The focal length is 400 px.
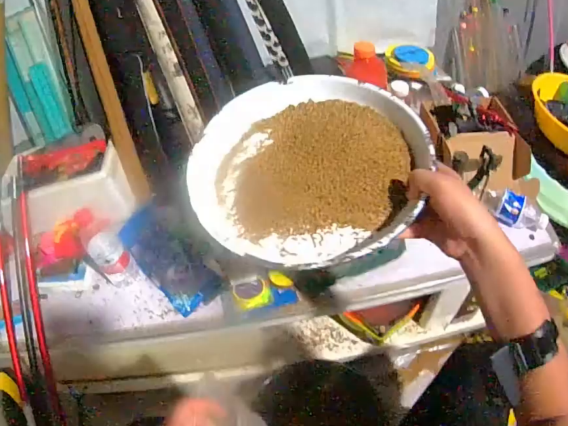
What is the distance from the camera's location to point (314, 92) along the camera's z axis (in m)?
0.52

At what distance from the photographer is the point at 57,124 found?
93.8cm

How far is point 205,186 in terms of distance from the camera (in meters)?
0.44

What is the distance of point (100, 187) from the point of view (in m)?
0.74

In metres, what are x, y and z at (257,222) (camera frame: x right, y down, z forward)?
(-0.028, 0.010, 0.429)

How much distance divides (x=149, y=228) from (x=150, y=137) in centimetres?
19.3

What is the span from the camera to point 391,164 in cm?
42.3

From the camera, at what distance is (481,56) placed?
1066 millimetres

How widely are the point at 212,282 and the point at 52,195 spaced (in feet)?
1.28

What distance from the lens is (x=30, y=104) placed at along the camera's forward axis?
94.0cm

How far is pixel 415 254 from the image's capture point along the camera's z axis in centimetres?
72.8

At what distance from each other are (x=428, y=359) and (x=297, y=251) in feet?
2.62

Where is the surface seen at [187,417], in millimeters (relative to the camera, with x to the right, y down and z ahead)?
(-99, 218, 381)

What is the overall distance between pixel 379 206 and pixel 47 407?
2.484 ft

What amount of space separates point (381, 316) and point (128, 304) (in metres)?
0.56

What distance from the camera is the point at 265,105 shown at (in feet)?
1.65

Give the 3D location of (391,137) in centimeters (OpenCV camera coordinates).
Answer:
(12.3, -8.6, 44.2)

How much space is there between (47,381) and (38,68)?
30.67 inches
